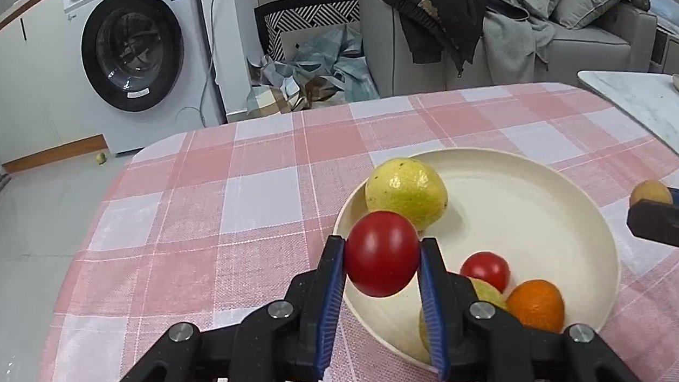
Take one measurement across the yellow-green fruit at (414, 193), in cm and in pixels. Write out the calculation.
Real size ≈ 5.6 cm
Edges: (369, 176), (447, 206)
Size in the image = √((447 − 369)² + (206 − 176)²) = 84 px
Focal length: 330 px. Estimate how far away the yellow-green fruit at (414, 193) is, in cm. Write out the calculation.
Depth = focal length × real size ÷ size in the image = 330 × 5.6 ÷ 84 = 22.0 cm
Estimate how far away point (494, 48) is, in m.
1.057
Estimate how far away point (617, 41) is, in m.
1.199
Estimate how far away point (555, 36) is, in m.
1.129
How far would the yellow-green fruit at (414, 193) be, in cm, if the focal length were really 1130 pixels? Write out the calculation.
Depth = focal length × real size ÷ size in the image = 1130 × 5.6 ÷ 84 = 75.3 cm
